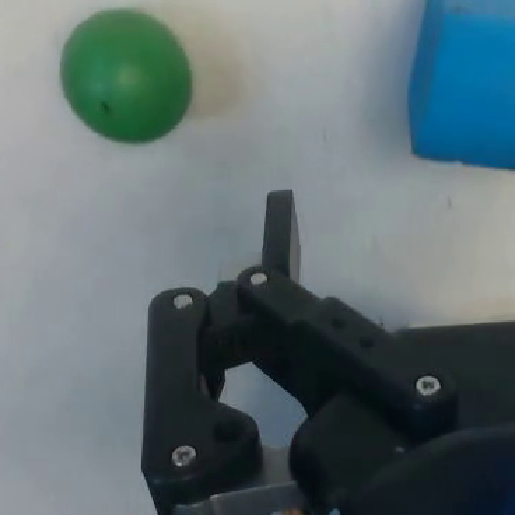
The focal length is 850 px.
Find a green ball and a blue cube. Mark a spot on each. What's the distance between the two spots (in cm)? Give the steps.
Green ball: pixel (126, 74), depth: about 27.5 cm
Blue cube: pixel (503, 66), depth: about 25.6 cm
Difference in the image plane: about 11.7 cm
Depth difference = 27.5 - 25.6 = 1.9 cm
Total distance = sqrt(difference in the image plane^2 + depth difference^2) = sqrt(11.7^2 + 1.9^2) = 11.9 cm
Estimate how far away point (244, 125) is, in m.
0.329
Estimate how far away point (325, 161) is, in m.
0.338
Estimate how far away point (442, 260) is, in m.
0.366
